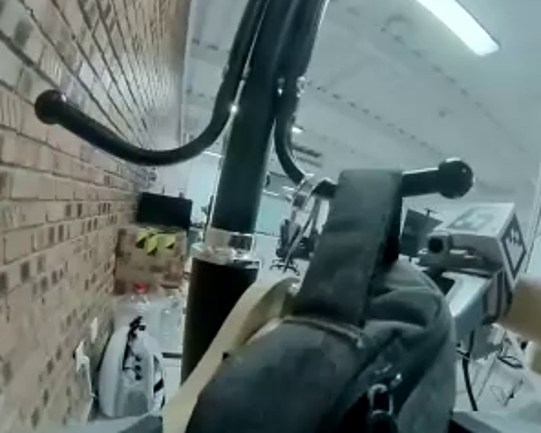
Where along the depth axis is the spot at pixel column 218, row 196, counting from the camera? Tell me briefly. The spot at pixel column 218, row 196 appears at a camera distance of 7.7 inches.
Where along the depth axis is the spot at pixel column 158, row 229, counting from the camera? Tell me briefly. The spot at pixel column 158, row 229 appears at a camera distance of 69.5 inches.
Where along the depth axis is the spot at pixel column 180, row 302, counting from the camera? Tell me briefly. The spot at pixel column 180, row 302 appears at a camera distance of 73.8 inches.
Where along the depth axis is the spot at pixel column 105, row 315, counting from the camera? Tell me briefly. The spot at pixel column 105, row 315 appears at a camera distance of 51.3 inches.
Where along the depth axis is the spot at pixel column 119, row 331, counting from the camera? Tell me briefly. The spot at pixel column 119, row 331 appears at a camera distance of 43.6 inches.
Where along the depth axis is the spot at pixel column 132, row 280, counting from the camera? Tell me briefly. The spot at pixel column 132, row 280 appears at a camera distance of 61.1 inches.
